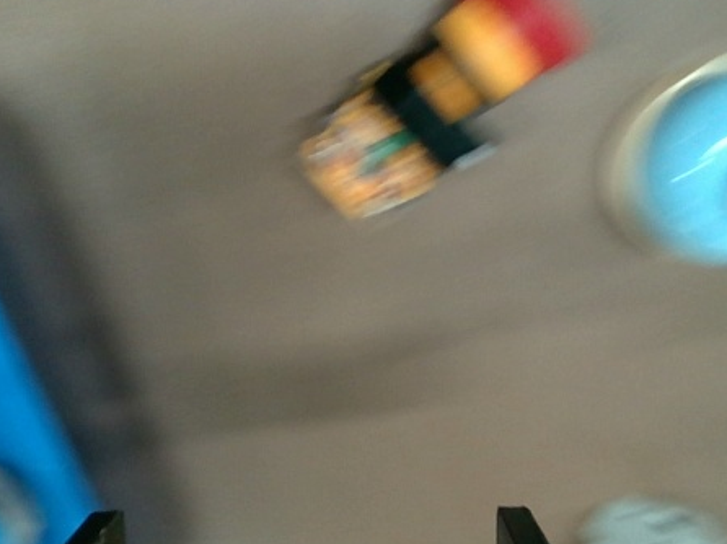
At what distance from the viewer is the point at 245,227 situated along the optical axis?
0.218 m

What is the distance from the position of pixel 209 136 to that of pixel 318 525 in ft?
0.557

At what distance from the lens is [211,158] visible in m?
0.209

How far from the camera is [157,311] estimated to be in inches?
9.05

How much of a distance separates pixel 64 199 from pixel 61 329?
5.1 cm

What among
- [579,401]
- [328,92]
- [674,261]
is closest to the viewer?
[328,92]

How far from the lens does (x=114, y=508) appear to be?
264mm

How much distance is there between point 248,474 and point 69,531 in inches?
2.75

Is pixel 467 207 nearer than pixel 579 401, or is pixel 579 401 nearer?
pixel 467 207

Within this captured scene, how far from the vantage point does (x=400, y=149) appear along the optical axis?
18.0 cm

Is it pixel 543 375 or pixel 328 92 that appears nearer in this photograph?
pixel 328 92

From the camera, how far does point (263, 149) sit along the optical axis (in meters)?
0.208

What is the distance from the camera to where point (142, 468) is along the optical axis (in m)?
0.257

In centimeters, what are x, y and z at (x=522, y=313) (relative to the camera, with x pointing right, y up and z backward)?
(5.8, -1.5, -23.2)

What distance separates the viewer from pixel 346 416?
0.815ft

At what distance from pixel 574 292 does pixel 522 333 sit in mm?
24

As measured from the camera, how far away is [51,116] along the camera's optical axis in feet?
0.666

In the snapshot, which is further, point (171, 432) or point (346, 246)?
point (171, 432)

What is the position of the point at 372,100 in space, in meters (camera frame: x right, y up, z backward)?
(0.002, 0.048, -0.179)

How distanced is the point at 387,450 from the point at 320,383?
4.1cm

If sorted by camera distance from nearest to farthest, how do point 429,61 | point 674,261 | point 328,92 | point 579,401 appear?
point 429,61
point 328,92
point 674,261
point 579,401

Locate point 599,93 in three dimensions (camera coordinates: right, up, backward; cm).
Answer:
(7.6, 5.7, -20.5)

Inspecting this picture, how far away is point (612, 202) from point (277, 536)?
194mm
